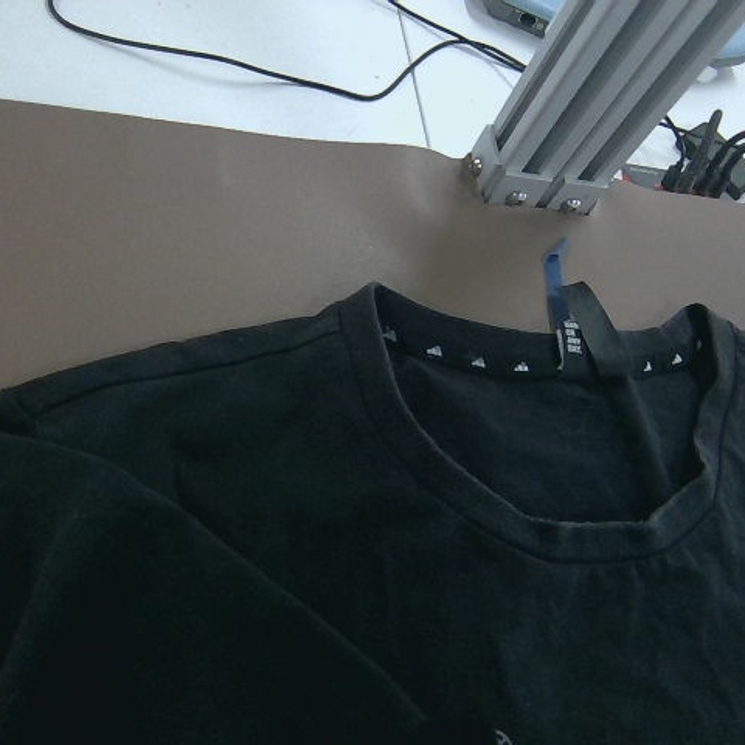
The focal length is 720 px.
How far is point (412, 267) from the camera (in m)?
0.331
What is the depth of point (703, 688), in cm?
28.0
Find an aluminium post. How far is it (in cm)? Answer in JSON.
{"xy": [593, 109], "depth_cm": 31.5}
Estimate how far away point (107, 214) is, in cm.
29.1
